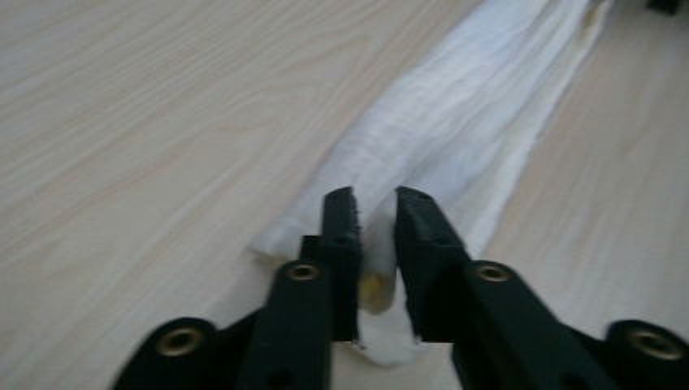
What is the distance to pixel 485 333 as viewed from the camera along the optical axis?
2.38 inches

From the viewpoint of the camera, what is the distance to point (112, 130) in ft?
0.623

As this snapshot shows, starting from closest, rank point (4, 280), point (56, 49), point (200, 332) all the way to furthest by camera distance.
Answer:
point (200, 332) → point (4, 280) → point (56, 49)

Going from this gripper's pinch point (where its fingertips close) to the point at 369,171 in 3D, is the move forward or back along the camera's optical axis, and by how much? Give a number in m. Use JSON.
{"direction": "forward", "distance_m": 0.064}

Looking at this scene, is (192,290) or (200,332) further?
(192,290)

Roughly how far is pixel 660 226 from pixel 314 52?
0.216m

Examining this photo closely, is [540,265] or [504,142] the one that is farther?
[504,142]

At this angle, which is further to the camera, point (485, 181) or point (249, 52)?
point (249, 52)

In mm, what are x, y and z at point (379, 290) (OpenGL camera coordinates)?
(10, -27, -100)

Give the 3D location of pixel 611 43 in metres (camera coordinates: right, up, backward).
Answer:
(0.190, 0.108, -0.249)

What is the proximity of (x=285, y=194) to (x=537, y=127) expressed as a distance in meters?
0.150

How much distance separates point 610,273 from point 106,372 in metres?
0.217

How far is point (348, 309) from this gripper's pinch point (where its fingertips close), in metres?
0.040

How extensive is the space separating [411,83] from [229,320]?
0.509 ft

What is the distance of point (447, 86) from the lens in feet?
0.663

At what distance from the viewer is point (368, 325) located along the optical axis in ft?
0.432

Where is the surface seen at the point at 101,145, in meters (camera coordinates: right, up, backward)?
(-0.128, 0.026, -0.185)

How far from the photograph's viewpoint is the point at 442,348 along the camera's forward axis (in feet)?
0.444

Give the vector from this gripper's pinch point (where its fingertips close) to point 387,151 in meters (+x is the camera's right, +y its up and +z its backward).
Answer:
(0.013, 0.030, -0.071)

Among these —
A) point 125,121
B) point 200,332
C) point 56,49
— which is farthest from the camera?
point 56,49

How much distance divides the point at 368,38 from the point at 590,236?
0.178 meters

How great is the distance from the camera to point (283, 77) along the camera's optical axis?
0.710 feet

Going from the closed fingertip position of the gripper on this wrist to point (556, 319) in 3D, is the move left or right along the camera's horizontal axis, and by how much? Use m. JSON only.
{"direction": "right", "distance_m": 0.026}

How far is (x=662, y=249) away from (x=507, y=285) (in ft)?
0.523

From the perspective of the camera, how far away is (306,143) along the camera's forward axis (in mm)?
191

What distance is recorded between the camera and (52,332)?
0.139 meters

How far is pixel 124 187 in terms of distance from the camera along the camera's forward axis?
0.173 m
